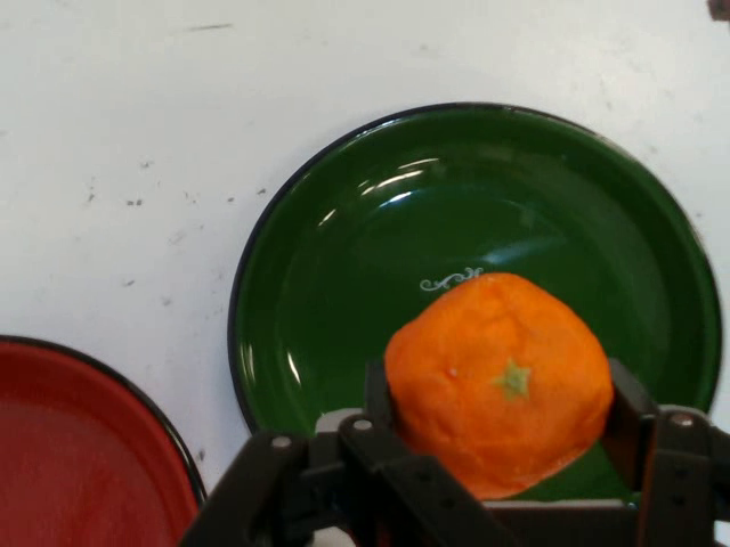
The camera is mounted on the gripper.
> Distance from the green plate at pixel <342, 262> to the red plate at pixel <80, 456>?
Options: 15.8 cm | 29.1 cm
15.8 cm
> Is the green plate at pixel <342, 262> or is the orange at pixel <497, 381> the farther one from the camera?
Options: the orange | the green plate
the green plate
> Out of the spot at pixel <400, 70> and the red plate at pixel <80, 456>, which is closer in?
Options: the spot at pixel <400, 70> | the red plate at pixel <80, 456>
the red plate at pixel <80, 456>
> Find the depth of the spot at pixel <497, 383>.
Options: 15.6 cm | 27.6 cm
15.6 cm
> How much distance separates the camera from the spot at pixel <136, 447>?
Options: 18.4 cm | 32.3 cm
32.3 cm
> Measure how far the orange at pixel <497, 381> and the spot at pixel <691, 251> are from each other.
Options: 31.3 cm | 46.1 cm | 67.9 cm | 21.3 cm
21.3 cm
